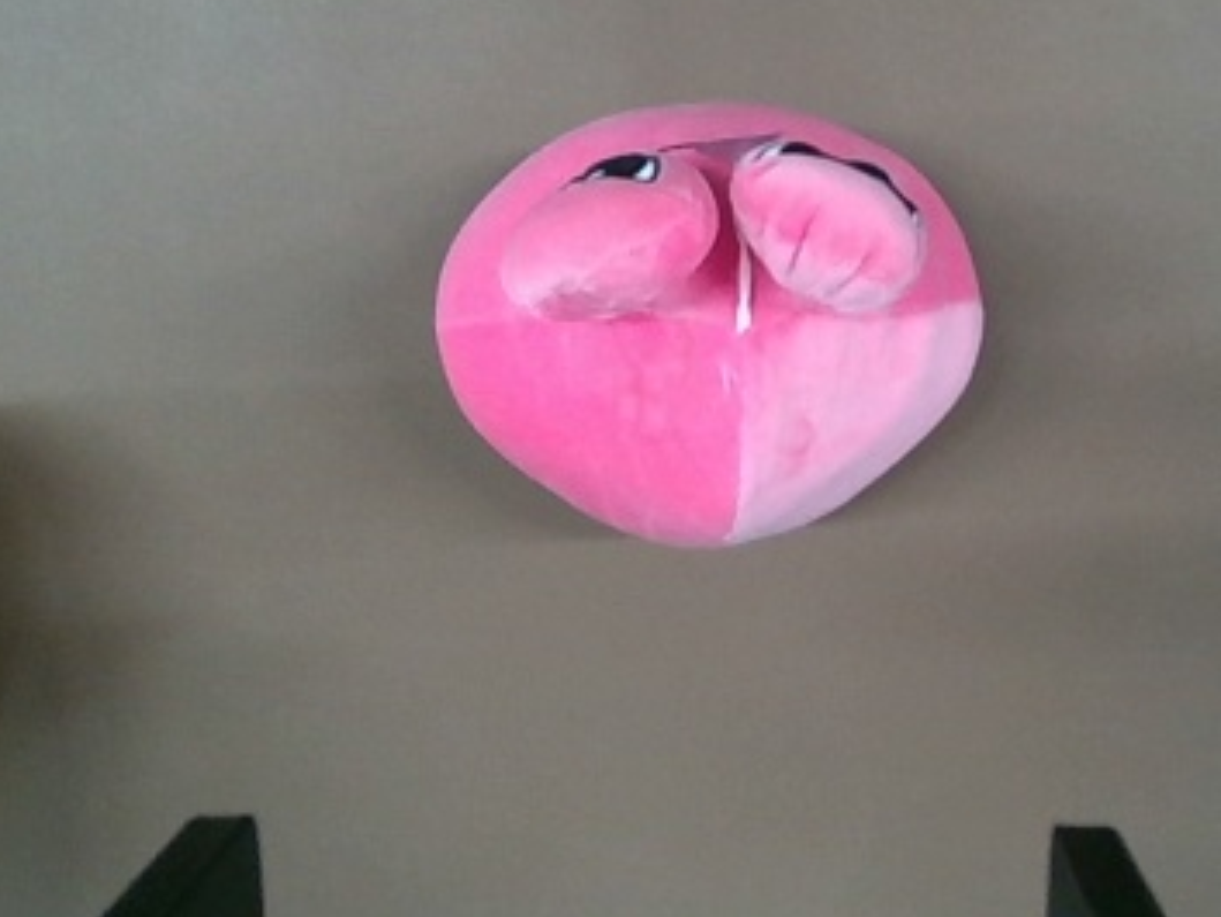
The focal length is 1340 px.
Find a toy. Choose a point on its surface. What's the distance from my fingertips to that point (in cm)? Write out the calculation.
Where the fingertips would meet: pixel (671, 859), depth ≈ 16.4 cm
Toy: pixel (707, 313), depth ≈ 38.2 cm
Forward = object depth − fingertip depth = 38.2 − 16.4 = 21.8 cm
Right of the fingertips ≈ -0.4 cm
Down from the fingertips ≈ -7.7 cm
Distance = √(forward² + right² + down²) = √(21.8² + (-0.4)² + (-7.7)²) = 23.1 cm
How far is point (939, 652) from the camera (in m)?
0.562
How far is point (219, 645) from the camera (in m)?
0.557
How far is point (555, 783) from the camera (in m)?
0.571
